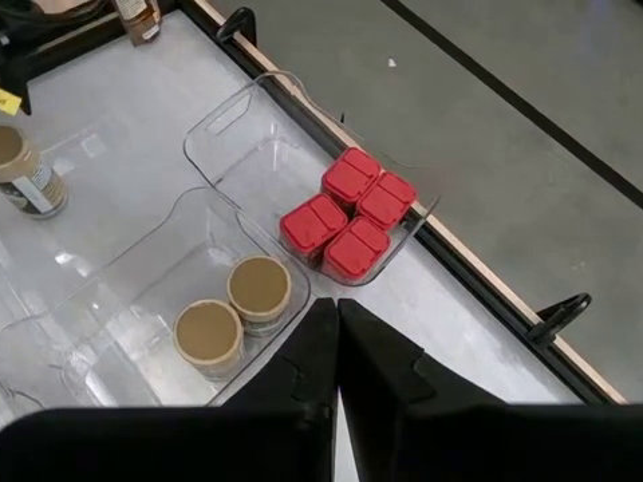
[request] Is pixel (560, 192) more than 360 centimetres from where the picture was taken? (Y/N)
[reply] N
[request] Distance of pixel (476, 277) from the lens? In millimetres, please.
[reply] 540 millimetres from the camera.
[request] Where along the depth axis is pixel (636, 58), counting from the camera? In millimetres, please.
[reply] It's 2158 millimetres away.
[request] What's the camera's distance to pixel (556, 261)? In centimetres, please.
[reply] Its depth is about 161.9 centimetres.
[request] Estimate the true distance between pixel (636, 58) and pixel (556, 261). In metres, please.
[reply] Around 1.280 metres, point to point.
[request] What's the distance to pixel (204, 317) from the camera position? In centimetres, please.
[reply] Somewhere near 37.4 centimetres.
